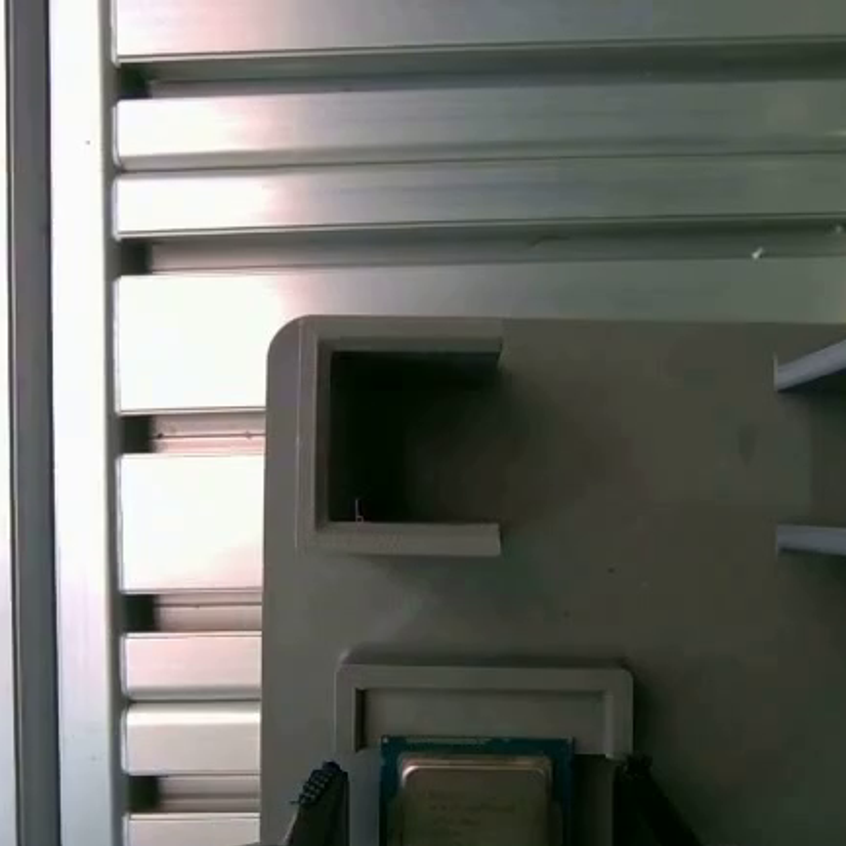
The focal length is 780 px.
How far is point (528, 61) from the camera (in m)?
0.172
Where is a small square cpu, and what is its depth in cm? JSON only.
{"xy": [475, 809], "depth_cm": 14.8}
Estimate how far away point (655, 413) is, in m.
0.163
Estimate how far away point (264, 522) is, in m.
0.166
